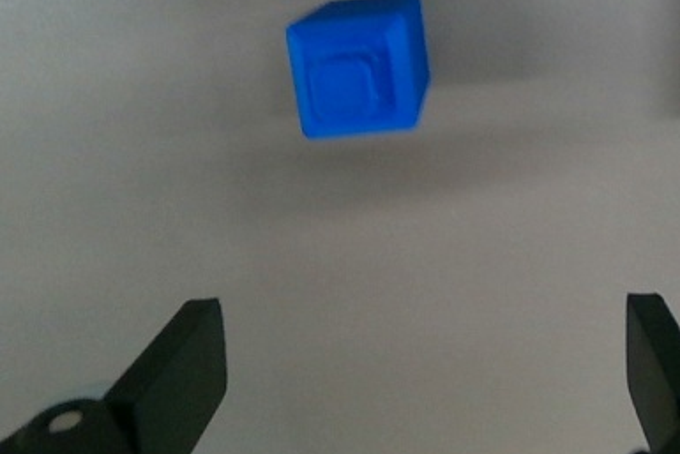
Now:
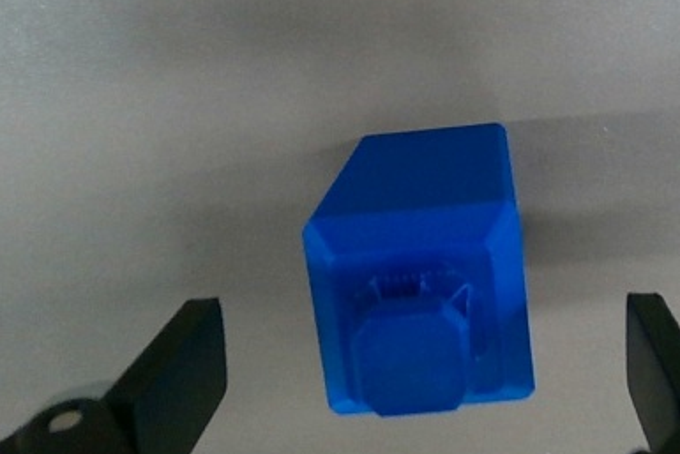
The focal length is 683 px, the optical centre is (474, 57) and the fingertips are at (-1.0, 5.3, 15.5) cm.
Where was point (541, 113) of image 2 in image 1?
out of view
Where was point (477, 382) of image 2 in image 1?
[379, 111]
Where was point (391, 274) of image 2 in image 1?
[334, 51]
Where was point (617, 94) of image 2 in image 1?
out of view
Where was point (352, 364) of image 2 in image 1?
[312, 98]
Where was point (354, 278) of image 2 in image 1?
[314, 55]
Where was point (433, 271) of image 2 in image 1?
[356, 49]
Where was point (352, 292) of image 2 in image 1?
[313, 62]
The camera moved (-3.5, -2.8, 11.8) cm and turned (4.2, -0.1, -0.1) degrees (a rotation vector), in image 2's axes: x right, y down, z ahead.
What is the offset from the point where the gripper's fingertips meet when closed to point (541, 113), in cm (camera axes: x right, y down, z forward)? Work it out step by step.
In image 1: out of view, so can't triangulate
Depth ≈ 21.1 cm
Right of the camera = (x - centre x) × depth / focal length = (541 - 474) × 21.1 / 683 = 2.1 cm
Down from the camera = (y - centre y) × depth / focal length = (113 - 57) × 21.1 / 683 = 1.7 cm
Offset = (right, down, depth) - fingertips = (2.1, 1.7, 21.1) - (-1.0, 5.3, 15.5) = (3.1, -3.6, 5.6) cm
Would the fingertips close on that exact spot? no
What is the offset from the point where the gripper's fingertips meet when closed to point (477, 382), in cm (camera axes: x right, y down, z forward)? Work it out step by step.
In image 1: (379, 111)
Lens distortion: small
Without the rotation = (379, 111) rotated by (-4.2, 0.1, 0.1) degrees = (379, 162)
Disparity in y = 162 - 382 = -220 px
Pixels from centre = 162 - 57 = 105 px
Depth = (focal length × move down - pixels from centre × move ahead) / disparity = (683 × (-2.8) - 105 × 11.8) / (-220) = (-1912.4 - 1239) / (-220) = -3151.4 / (-220) = 14.3 cm
Right of the camera = (x - centre x) × depth / focal length = (477 - 474) × 14.3 / 683 = 0.1 cm
Down from the camera = (y - centre y) × depth / focal length = (382 - 57) × 14.3 / 683 = 6.8 cm
Offset = (right, down, depth) - fingertips = (0.1, 6.8, 14.3) - (-1.0, 5.3, 15.5) = (1.1, 1.5, -1.2) cm
Would the fingertips close on that exact spot? maybe
